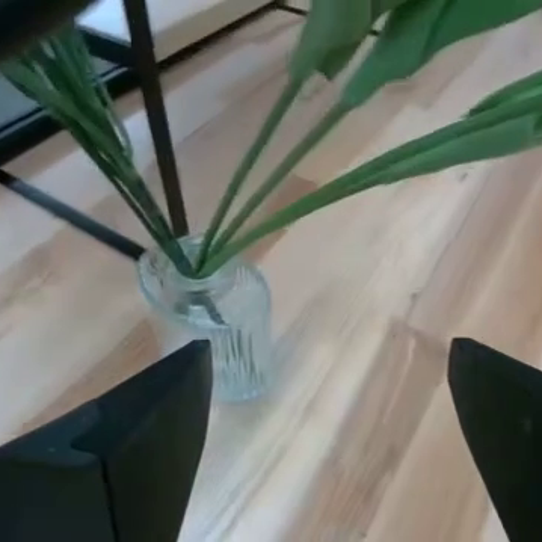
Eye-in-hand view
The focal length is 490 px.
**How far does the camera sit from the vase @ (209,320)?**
The distance from the camera to the vase @ (209,320) comes out to 8.3 inches.

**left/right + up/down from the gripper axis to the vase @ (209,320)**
To line the gripper up with the vase @ (209,320) in its own frame, it should move 1.8 inches left and 1.4 inches down.

